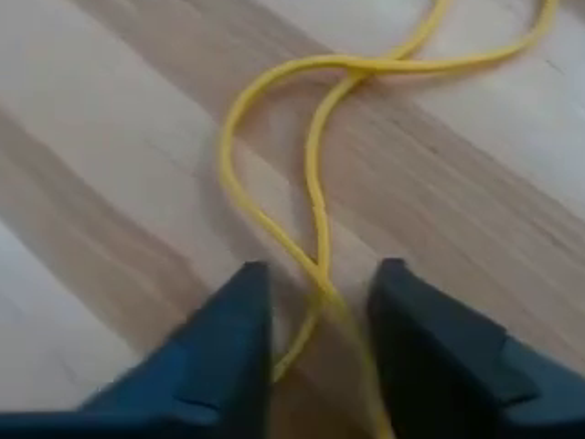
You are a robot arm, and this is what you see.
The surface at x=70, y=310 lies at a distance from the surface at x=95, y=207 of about 20 mm.
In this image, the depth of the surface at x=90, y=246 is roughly 111 mm.
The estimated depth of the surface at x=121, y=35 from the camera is 124 mm.
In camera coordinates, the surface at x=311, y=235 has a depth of 114 mm.
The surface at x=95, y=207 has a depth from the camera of 113 mm.
